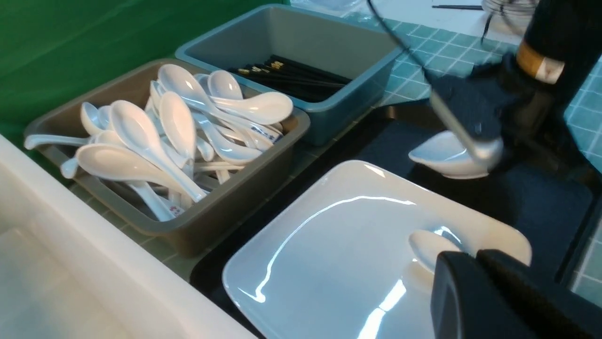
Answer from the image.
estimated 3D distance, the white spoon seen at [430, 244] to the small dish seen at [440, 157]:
101 mm
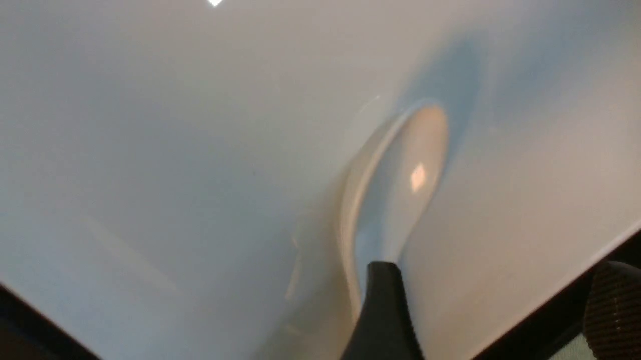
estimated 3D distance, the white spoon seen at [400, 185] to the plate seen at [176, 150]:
79 mm
